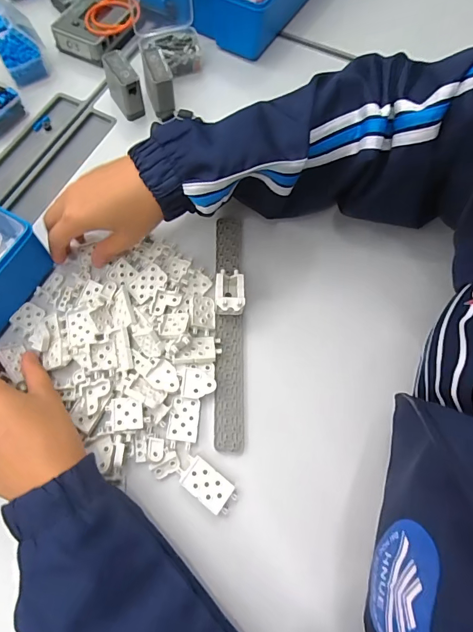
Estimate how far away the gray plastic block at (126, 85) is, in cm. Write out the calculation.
Endpoints: (111, 51), (137, 119)
Real span ≈ 8.6 cm
Apparent span = √((137 - 111)² + (119 - 51)²) = 73 px
Focal length ≈ 390 px
Distance = focal length × real span / apparent span = 390 × 8.6 / 73 = 45.9 cm
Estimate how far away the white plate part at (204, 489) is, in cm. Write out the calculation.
Endpoints: (183, 471), (227, 509)
Real span ≈ 4.7 cm
Apparent span = √((227 - 183)² + (509 - 471)²) = 58 px
Distance = focal length × real span / apparent span = 390 × 4.7 / 58 = 31.6 cm
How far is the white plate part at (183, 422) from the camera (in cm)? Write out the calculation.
Endpoints: (187, 398), (180, 442)
Real span ≈ 3.8 cm
Apparent span = √((187 - 180)² + (442 - 398)²) = 45 px
Distance = focal length × real span / apparent span = 390 × 3.8 / 45 = 32.9 cm
